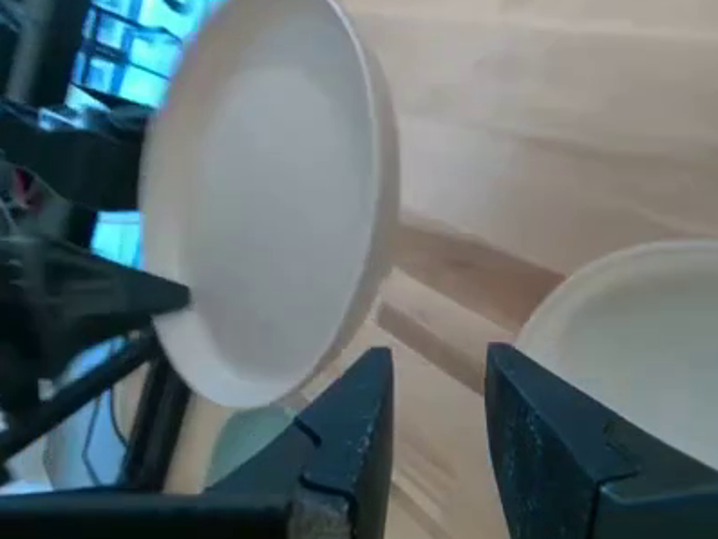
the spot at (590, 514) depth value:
6.1 cm
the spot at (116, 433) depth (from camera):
74.1 cm
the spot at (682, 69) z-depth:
29.3 cm
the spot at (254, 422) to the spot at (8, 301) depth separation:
27.3 cm
